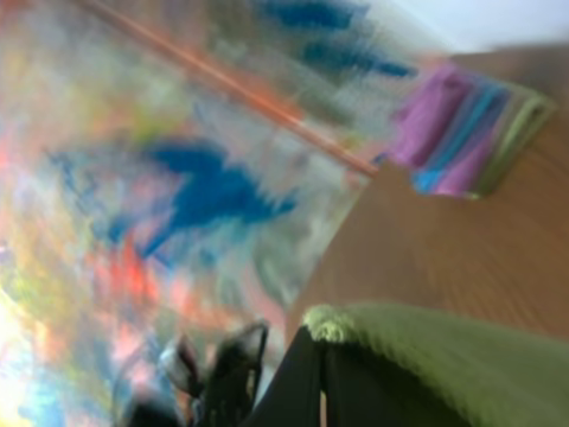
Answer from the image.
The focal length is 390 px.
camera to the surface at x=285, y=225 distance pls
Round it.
4 ft

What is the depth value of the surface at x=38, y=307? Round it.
4 ft

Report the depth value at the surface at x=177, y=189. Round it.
4 ft

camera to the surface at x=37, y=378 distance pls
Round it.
5 ft

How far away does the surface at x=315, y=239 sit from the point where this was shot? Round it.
4 ft

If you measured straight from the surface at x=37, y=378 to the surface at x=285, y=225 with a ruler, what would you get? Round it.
3 ft

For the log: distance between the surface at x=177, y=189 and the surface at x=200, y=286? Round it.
1 ft

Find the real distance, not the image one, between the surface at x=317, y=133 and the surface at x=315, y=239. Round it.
1 ft

